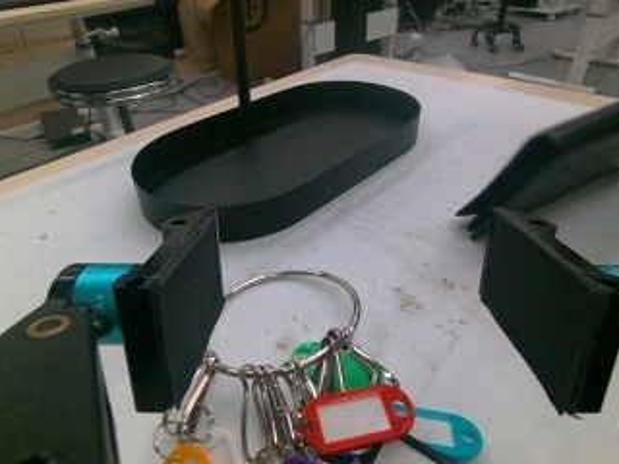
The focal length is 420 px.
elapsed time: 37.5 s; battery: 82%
- Is the tray located at (279, 161) more than 69 cm from where the picture was taken?
- no
- How far is the tray located at (279, 161) from the spot at pixel (86, 159), in cm? Answer in a sentence.
- As the crow flies, the tray located at (279, 161) to the spot at pixel (86, 159) is 18.9 cm.
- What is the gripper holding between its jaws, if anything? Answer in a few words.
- Nothing, the jaws are open.
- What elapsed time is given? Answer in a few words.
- 37.5 seconds
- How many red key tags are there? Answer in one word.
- One
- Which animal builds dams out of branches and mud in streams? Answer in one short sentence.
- Beavers build dams out of branches and mud.
- Which sits closer to the camera, the spot at pixel (339, 306) or the spot at pixel (138, 122), in this frame? Answer in a sentence.
- The spot at pixel (339, 306) and the spot at pixel (138, 122) differ in depth, and the closer of them is the spot at pixel (339, 306).
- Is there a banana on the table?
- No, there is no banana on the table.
